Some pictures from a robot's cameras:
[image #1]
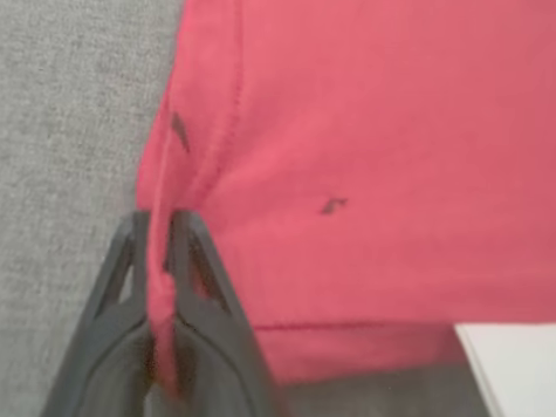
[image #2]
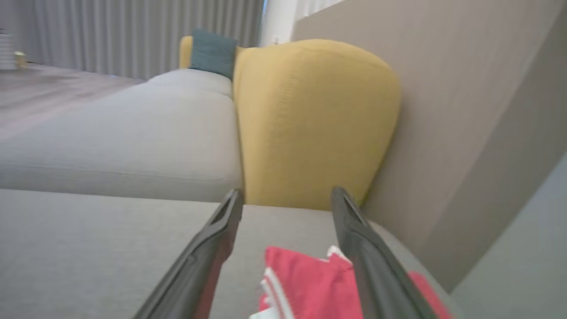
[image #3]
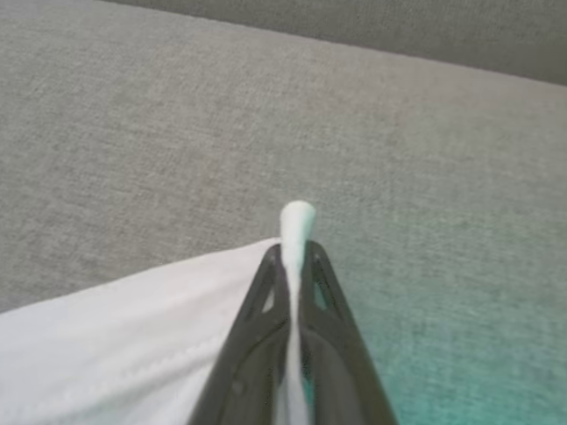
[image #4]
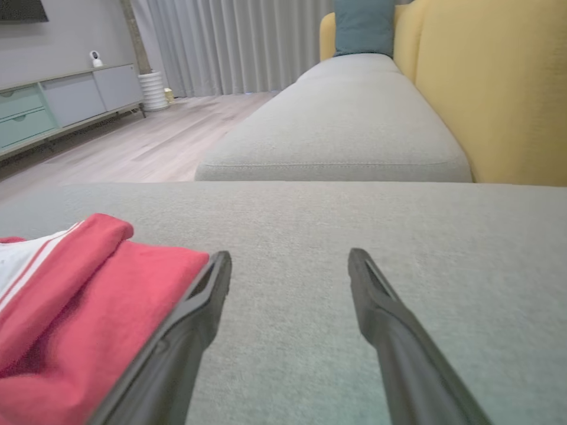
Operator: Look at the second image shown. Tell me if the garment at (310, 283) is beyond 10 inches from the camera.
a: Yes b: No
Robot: b
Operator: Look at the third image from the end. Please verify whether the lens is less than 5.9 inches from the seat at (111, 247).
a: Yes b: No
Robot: b
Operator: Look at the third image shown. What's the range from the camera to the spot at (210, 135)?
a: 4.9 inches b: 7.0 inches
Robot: a
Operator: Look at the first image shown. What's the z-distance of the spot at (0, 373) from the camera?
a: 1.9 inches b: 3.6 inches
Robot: b
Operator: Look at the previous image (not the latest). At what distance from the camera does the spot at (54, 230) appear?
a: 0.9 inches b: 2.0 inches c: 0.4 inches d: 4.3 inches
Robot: d
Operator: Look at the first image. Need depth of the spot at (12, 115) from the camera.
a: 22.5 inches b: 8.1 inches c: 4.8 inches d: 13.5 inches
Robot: c
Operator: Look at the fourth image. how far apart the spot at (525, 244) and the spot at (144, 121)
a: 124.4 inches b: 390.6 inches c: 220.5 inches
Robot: a
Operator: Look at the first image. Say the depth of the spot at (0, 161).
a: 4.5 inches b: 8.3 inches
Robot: a
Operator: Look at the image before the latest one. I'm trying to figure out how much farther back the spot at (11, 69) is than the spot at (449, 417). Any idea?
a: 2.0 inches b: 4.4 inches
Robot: a
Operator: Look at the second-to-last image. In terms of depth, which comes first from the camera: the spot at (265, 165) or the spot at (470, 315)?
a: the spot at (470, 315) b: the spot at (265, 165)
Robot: a
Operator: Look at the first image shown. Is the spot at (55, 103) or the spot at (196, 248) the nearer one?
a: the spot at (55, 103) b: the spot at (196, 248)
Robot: b
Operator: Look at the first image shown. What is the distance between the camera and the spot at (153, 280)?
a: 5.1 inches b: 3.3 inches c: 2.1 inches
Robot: b
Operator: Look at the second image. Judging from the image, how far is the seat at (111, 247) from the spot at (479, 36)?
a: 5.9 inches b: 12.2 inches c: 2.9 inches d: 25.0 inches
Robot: d
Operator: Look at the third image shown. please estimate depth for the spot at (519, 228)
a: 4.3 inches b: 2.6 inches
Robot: a
